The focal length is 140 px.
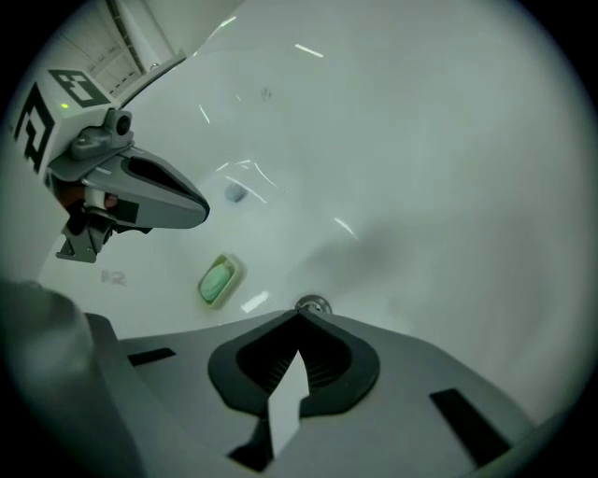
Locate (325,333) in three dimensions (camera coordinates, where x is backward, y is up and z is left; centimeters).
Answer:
(-7.1, -5.5, -1.4)

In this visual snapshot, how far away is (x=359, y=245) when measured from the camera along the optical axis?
0.242 metres

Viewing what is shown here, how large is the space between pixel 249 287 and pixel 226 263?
81mm

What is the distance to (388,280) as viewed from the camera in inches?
7.88

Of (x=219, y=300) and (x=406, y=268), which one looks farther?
(x=219, y=300)

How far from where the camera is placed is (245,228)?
1.073ft

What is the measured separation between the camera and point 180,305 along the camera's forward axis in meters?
0.277

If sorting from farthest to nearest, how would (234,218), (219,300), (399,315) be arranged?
(234,218), (219,300), (399,315)

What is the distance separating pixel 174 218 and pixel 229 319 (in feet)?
0.767

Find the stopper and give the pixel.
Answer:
[313,306]

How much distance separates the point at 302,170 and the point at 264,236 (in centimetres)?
17.3

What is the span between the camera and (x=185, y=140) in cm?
35.8

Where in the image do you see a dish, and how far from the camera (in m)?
[219,279], 0.260 m

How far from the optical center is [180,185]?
0.349 ft

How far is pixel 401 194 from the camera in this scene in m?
0.179

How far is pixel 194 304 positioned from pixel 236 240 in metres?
0.190

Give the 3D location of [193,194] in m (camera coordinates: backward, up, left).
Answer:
(-0.113, 0.041, 0.103)

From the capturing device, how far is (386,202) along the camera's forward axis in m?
0.198

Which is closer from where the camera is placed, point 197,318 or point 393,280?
point 393,280
